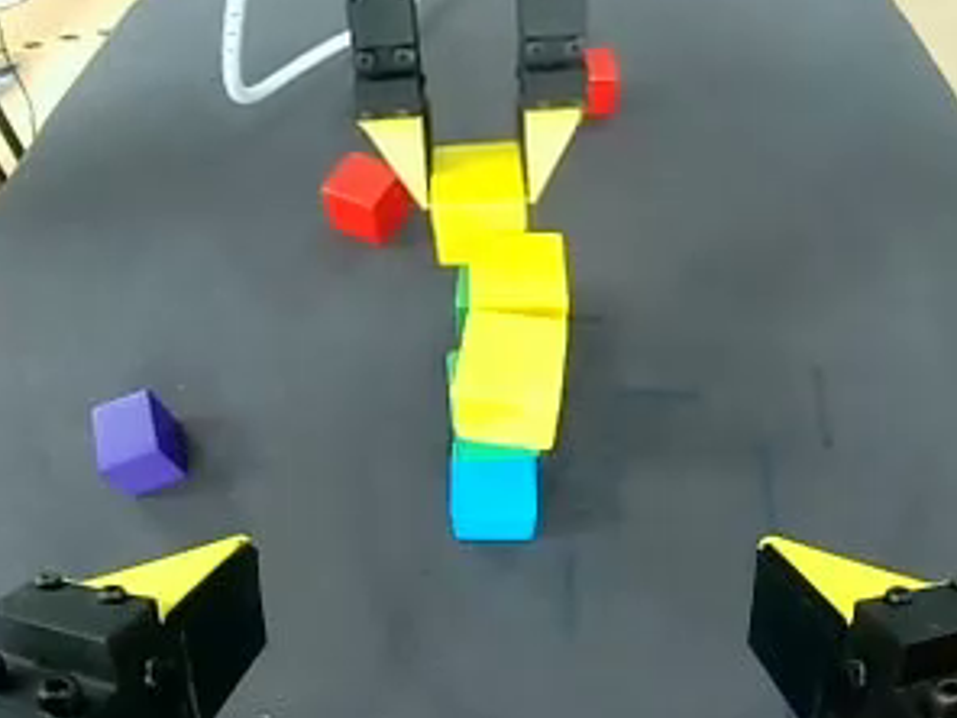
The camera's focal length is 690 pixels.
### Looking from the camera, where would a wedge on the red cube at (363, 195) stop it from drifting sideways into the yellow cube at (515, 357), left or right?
Right.

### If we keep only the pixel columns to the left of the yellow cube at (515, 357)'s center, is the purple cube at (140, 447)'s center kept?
Yes.

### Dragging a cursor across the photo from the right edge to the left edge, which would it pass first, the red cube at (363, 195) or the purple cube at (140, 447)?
The red cube.

